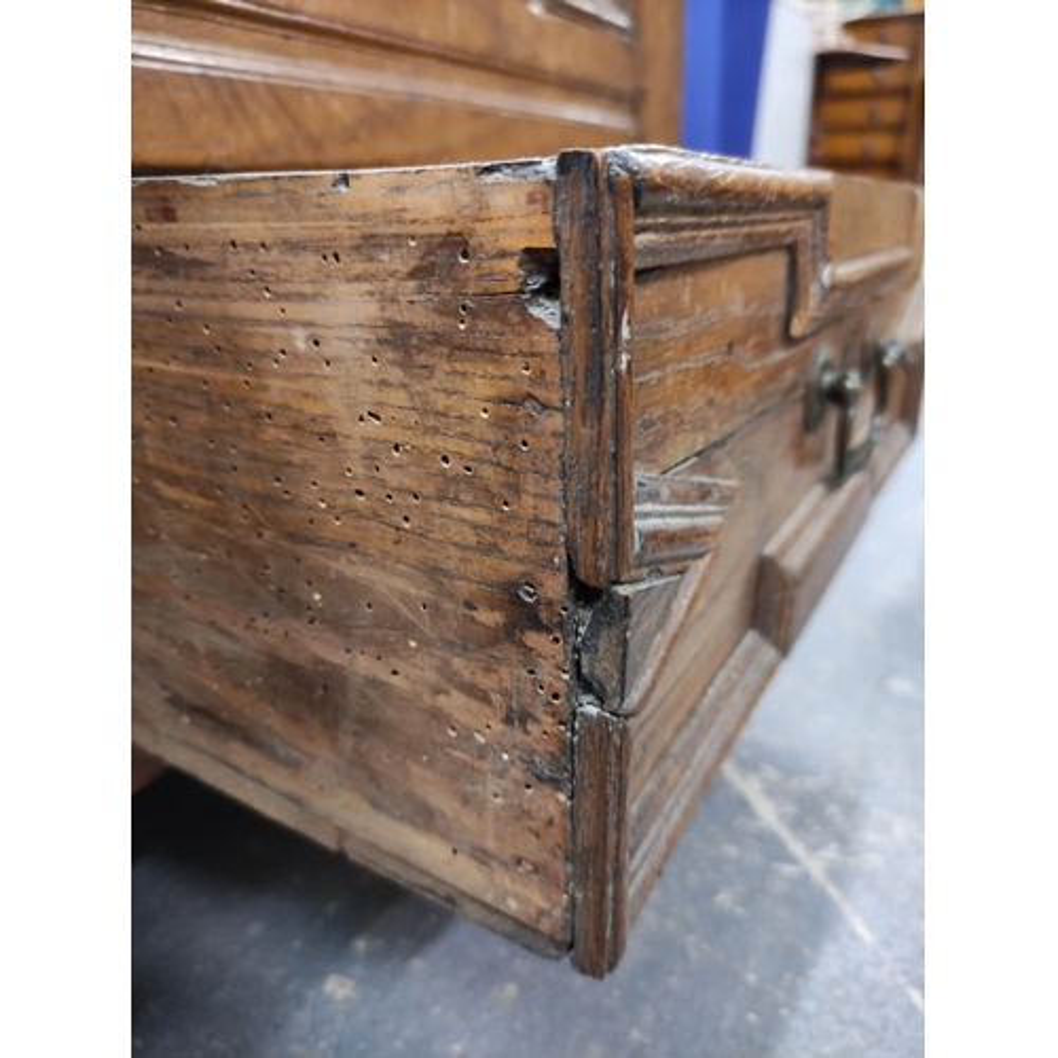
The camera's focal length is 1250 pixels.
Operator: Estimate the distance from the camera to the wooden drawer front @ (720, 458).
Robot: 369 mm
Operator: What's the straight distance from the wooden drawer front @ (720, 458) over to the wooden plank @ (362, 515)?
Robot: 107 mm
